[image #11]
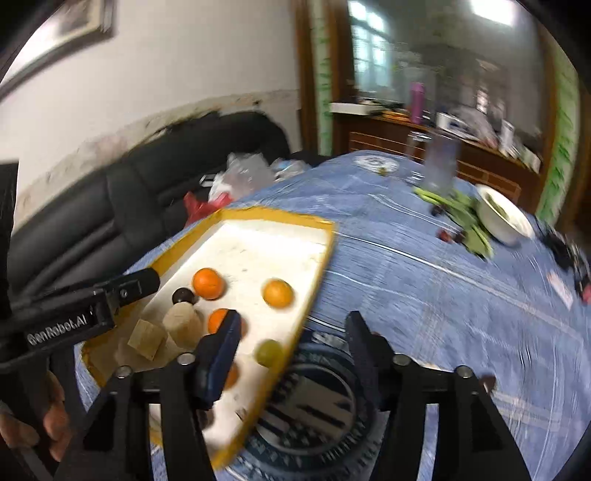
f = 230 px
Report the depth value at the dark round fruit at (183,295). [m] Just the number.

0.226

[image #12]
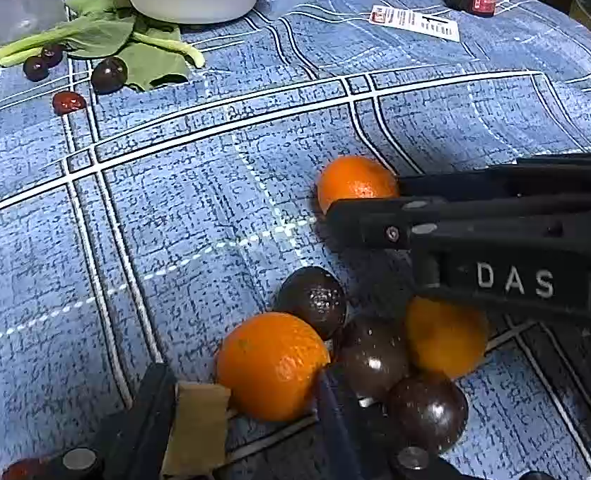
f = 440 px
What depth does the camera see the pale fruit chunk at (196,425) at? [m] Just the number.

0.118

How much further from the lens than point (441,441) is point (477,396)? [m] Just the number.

0.025

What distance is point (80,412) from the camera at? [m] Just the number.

0.132

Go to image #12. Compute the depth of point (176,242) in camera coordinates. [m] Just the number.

0.184

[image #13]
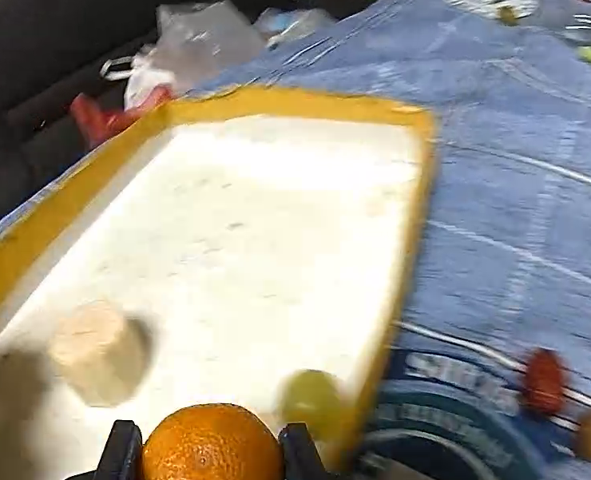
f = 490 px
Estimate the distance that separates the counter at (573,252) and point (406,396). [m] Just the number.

0.126

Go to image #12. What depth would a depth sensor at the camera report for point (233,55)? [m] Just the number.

0.290

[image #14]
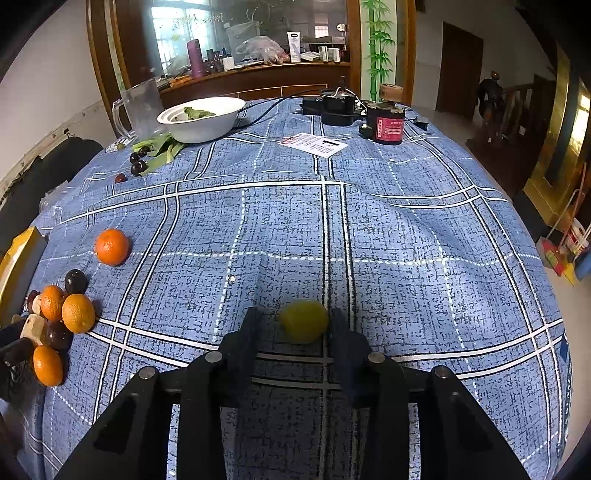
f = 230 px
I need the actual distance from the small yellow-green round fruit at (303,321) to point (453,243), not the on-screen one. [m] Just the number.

0.136

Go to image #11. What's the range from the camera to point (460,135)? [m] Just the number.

0.716

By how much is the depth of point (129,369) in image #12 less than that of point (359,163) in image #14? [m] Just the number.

0.091

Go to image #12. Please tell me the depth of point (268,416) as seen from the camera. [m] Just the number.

0.123

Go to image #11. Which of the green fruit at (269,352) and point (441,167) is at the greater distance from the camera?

point (441,167)

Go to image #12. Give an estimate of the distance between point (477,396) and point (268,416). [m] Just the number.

0.080

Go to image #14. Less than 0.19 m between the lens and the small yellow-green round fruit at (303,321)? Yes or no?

Yes.

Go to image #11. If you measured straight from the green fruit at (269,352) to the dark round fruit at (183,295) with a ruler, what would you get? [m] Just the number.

0.116

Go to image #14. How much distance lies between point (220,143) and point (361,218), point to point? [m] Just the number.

0.252

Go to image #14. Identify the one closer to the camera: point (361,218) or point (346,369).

point (346,369)

